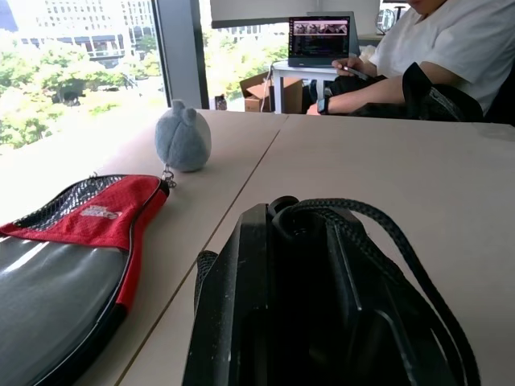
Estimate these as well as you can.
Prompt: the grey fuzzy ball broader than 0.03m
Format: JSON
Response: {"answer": true}

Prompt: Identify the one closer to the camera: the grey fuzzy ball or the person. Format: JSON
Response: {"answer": "grey fuzzy ball"}

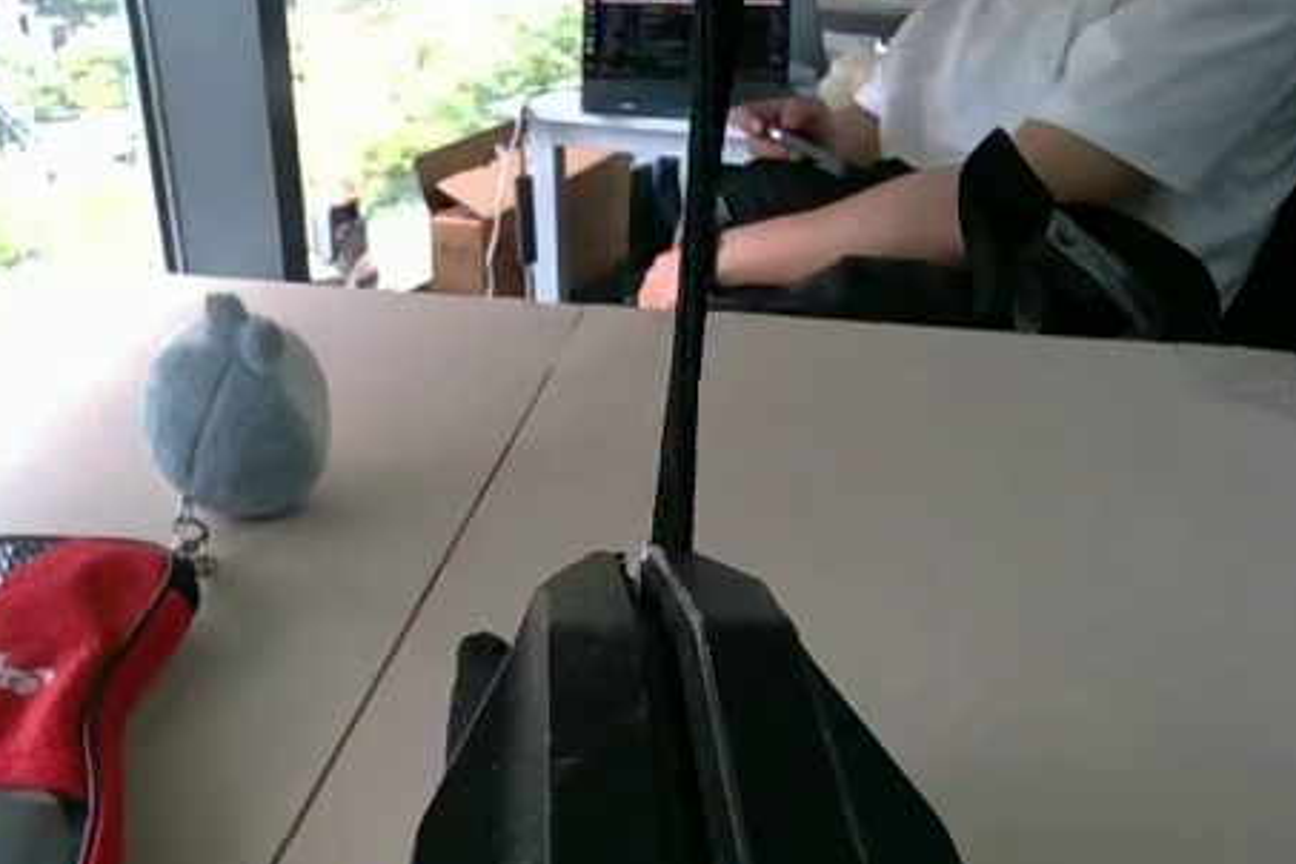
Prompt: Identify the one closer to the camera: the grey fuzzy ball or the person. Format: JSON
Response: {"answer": "grey fuzzy ball"}

